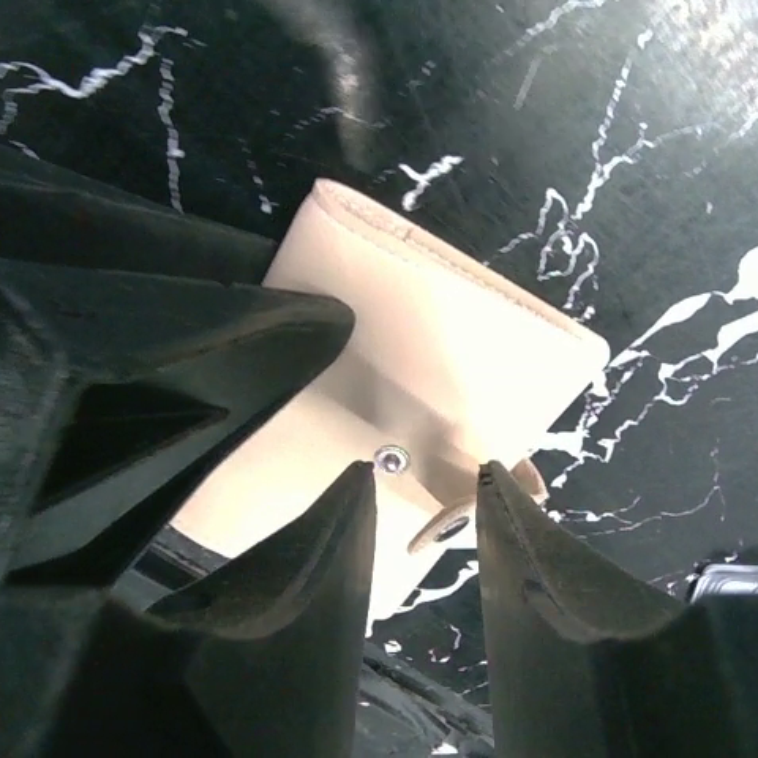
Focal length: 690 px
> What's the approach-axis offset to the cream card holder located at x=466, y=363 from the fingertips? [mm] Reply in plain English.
In the gripper's forward direction, the gap from the tips to the cream card holder measures 22 millimetres.
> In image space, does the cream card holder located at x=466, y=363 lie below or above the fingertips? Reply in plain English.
In the picture, the cream card holder located at x=466, y=363 is above the fingertips.
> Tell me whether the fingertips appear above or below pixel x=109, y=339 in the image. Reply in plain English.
The fingertips appear below pixel x=109, y=339 in the image.
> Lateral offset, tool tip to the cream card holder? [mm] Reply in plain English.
I need to move sideways to line up with the cream card holder, and the move is 10 millimetres right.
